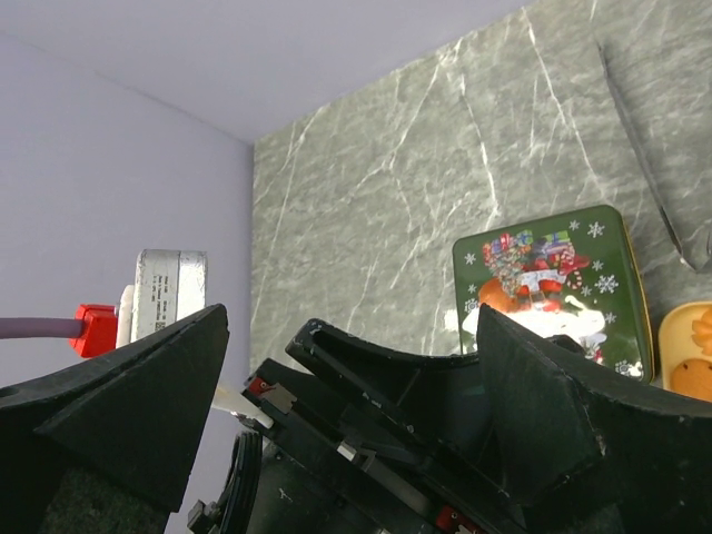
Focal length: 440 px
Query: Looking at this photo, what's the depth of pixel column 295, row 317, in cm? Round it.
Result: Around 72 centimeters.
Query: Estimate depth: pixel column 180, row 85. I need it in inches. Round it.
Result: Around 28 inches.
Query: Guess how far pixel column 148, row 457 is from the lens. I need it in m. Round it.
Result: Around 0.10 meters.
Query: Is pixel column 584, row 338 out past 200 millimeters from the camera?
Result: Yes.
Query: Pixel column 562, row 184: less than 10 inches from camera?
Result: No.
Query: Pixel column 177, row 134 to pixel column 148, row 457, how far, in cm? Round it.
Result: Around 78 centimeters.
